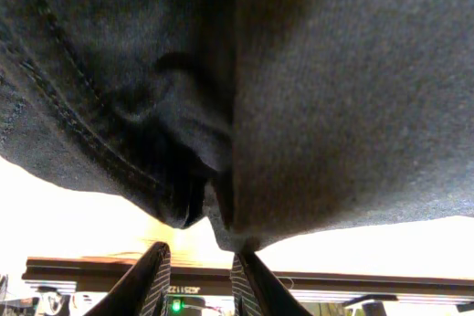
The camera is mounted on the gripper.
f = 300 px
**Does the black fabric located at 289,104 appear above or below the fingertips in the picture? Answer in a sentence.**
The black fabric located at 289,104 appears above the fingertips in the picture.

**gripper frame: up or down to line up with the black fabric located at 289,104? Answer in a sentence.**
In the gripper's frame, the vertical direction toward the black fabric located at 289,104 is up.

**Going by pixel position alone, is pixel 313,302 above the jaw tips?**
No.

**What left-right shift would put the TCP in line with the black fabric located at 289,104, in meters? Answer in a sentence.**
The sideways correction needed to align the end effector with the black fabric located at 289,104 is 0.024 meters to the right.

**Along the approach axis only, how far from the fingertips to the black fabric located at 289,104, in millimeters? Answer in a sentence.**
Counting only the direction the gripper points, the black fabric located at 289,104 is ahead of the jaw tips by 8 millimeters.

